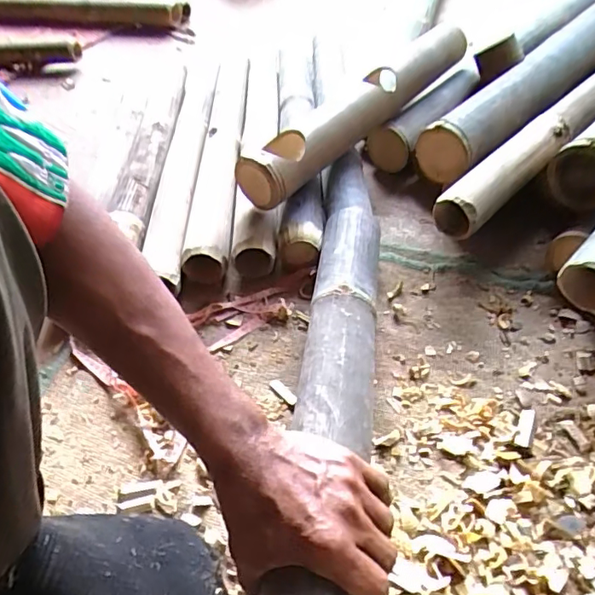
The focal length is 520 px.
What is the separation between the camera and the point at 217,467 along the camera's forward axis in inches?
14.43

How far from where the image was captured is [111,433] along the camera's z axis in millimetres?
551

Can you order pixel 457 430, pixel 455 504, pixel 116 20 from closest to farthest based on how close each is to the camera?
1. pixel 455 504
2. pixel 457 430
3. pixel 116 20

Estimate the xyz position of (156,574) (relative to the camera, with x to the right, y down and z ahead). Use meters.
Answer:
(-0.116, 0.227, 0.429)

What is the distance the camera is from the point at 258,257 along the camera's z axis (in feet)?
2.127

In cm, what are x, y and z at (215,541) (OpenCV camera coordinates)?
(-7.3, 21.6, 46.2)

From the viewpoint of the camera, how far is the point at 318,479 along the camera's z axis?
0.363m

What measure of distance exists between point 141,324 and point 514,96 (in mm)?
573

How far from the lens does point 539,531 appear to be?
0.444m

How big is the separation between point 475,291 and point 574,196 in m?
0.158

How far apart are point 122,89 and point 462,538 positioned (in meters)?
0.973

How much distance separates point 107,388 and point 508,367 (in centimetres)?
43.8

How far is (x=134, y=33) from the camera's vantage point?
125.0cm

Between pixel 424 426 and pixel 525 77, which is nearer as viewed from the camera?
pixel 424 426

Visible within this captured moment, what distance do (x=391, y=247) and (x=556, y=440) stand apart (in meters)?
0.306

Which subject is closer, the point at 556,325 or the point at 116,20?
the point at 556,325

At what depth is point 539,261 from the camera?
25.78 inches

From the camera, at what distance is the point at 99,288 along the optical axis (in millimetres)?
343

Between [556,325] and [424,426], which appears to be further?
[556,325]

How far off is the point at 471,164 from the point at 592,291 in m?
0.218

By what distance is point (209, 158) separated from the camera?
2.873ft

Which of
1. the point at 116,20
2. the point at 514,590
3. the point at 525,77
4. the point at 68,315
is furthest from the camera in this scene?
the point at 116,20

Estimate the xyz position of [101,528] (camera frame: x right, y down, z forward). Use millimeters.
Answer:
(-169, 199, 450)
